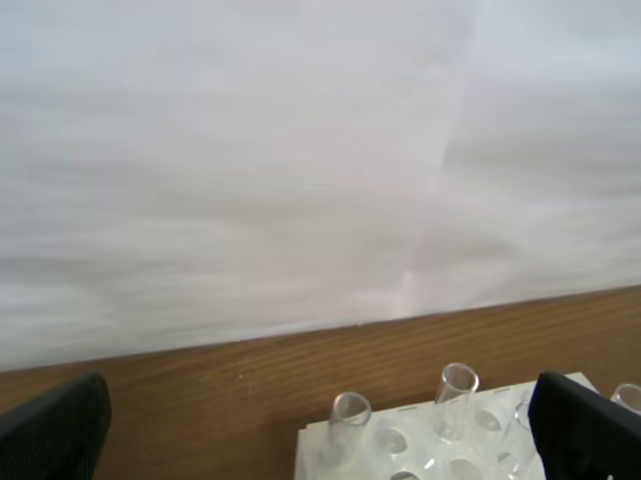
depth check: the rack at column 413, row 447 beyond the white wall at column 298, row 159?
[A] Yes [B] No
[B]
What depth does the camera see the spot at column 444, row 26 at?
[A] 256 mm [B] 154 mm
[A]
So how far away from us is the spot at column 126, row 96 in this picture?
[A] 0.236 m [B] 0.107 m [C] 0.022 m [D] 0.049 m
[A]
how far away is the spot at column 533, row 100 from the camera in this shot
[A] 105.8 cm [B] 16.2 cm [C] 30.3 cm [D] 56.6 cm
[C]
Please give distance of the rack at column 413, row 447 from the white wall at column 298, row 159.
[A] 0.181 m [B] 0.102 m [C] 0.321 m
[A]
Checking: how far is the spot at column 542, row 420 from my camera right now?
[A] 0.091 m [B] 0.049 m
[A]
